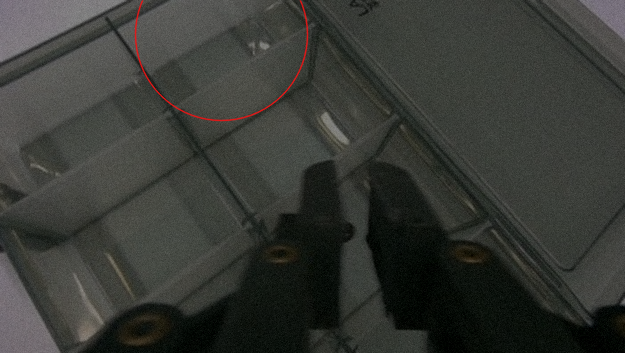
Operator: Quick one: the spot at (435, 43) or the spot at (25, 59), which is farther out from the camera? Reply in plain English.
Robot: Looks like the spot at (435, 43).
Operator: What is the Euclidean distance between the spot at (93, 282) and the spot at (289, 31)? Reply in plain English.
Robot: It comes to 5.6in.
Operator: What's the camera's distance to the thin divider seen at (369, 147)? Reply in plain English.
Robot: Depth: 5.7in.
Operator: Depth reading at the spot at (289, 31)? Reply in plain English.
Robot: 7.6in or so.
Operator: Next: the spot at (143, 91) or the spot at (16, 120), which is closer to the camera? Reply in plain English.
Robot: The spot at (16, 120).
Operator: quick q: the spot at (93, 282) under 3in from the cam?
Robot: no
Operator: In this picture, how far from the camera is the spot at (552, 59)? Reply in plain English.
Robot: 7.6in or so.
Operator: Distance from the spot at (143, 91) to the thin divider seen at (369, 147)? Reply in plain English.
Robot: approx 4.2in
